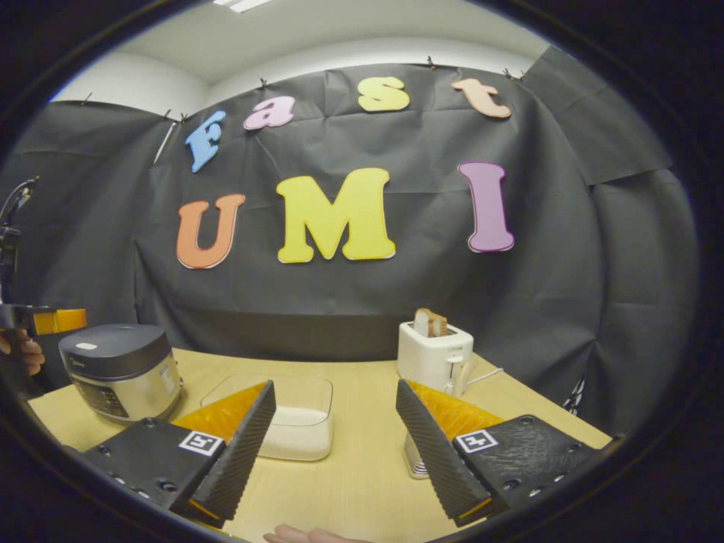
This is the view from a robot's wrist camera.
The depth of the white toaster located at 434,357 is 454 mm.
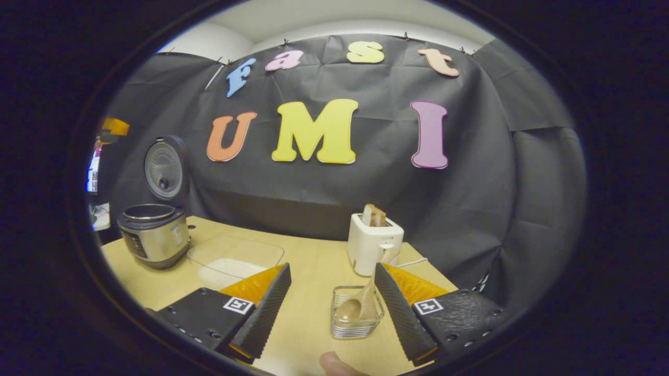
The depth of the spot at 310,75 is 610 mm.
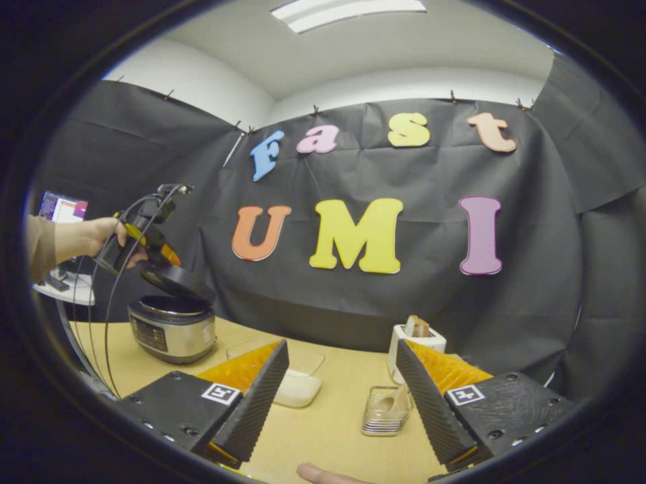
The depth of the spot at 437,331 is 627 mm.
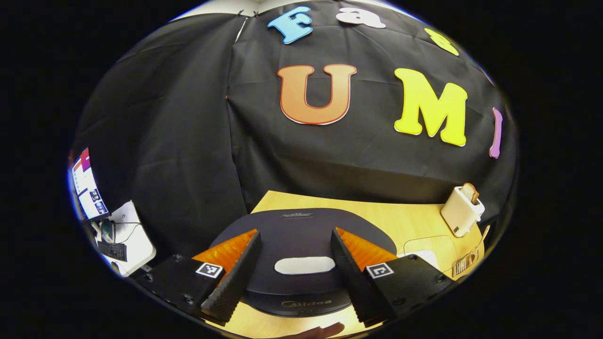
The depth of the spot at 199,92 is 464 mm.
